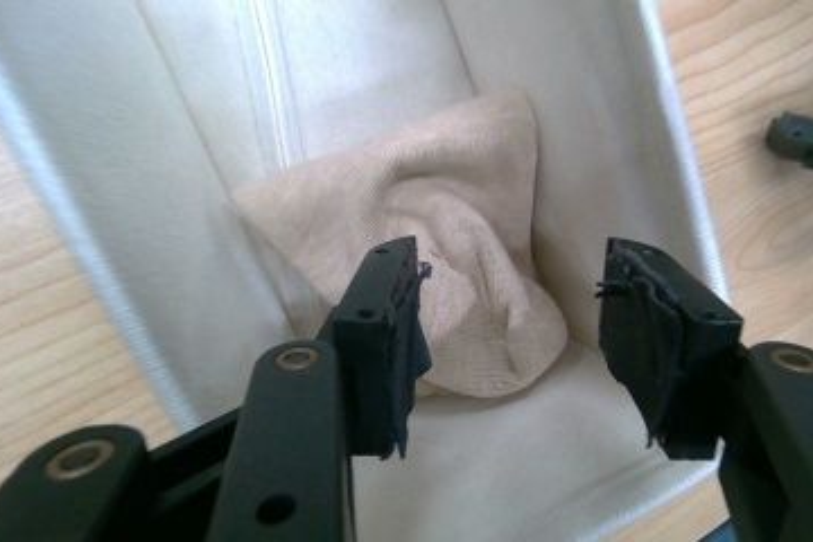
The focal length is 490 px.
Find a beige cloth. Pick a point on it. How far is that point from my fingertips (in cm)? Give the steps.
Where the fingertips would meet: at (506, 280), depth ≈ 11.2 cm
Beige cloth: at (434, 184), depth ≈ 14.5 cm
Forward = object depth − fingertip depth = 14.5 − 11.2 = 3.3 cm
Right of the fingertips ≈ -1.8 cm
Down from the fingertips ≈ -2.8 cm
Straight-line distance = √(forward² + right² + down²) = √(3.3² + (-1.8)² + (-2.8)²) = 4.7 cm
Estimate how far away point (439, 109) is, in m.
0.18
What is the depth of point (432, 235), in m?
0.15
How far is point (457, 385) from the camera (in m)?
0.15
